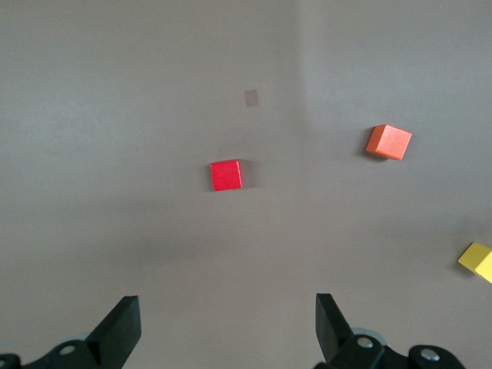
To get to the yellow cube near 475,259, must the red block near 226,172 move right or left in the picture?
right
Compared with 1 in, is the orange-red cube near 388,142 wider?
yes
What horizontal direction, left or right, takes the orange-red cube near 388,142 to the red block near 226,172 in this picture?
left
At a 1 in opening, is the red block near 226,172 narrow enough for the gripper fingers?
no
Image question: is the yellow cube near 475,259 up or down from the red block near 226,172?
down
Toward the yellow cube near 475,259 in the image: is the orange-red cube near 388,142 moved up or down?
down
